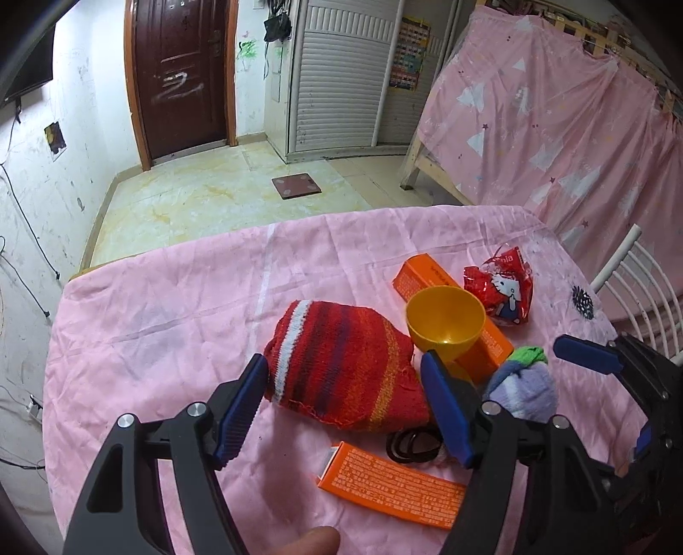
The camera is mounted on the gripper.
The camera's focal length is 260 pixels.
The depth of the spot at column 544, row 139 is 84 centimeters.
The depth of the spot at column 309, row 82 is 132 centimeters.
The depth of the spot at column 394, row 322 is 17 centimeters.
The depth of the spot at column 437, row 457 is 11 centimeters.
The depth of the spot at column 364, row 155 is 201 centimeters.
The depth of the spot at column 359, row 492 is 8 centimeters.
